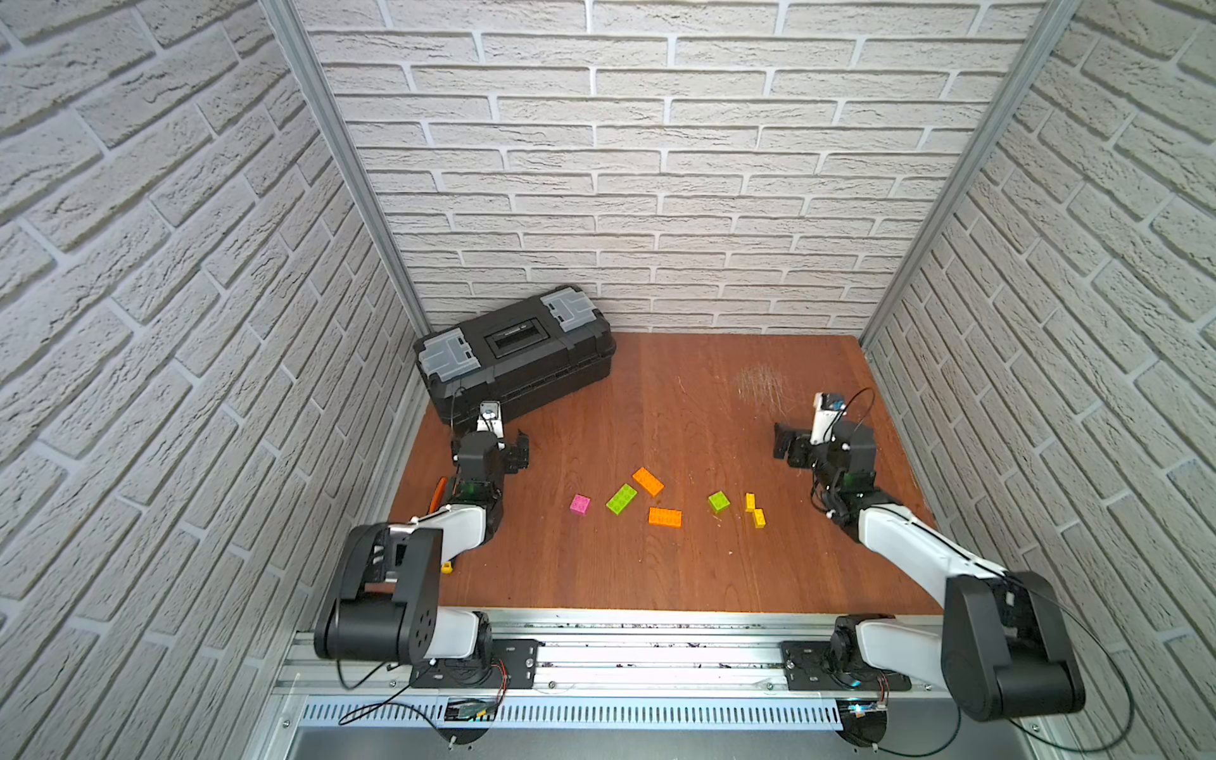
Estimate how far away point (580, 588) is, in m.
0.84
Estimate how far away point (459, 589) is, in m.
0.84
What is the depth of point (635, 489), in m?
0.95
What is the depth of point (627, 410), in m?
1.10
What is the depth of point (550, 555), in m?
0.87
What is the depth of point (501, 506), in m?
0.73
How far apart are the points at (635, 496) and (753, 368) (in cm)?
47.0
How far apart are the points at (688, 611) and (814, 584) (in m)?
0.24
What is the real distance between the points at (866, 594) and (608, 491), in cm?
50.8
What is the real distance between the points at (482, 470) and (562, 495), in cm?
27.2
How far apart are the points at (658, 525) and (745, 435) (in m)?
0.29
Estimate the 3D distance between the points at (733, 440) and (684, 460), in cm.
12.9
